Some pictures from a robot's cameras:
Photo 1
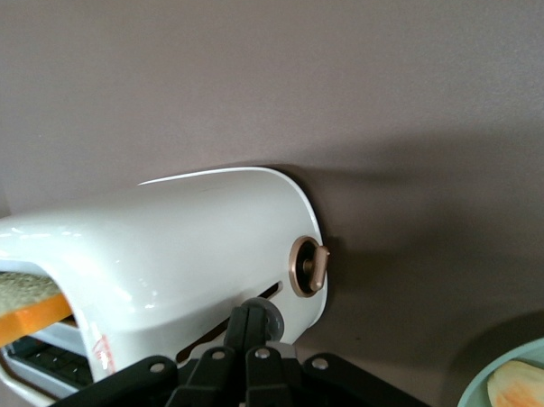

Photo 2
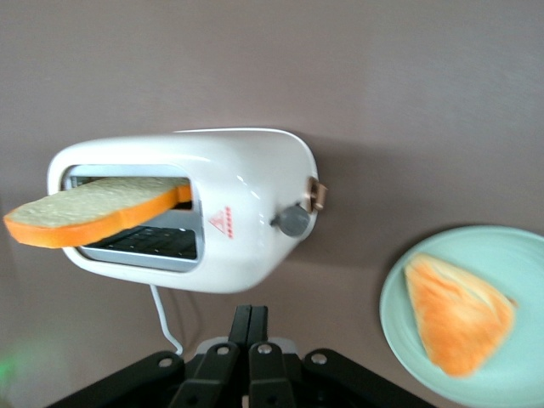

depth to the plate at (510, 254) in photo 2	12.5 in
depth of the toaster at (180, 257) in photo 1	6.2 in
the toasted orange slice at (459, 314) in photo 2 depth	12.1 in
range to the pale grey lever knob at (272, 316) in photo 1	5.9 in
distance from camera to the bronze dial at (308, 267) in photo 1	8.8 in
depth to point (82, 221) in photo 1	6.4 in
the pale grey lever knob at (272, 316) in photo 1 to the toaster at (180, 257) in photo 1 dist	1.9 in
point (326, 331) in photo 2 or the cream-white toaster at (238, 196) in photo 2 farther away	Point (326, 331) in photo 2
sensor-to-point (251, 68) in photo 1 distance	10.5 in
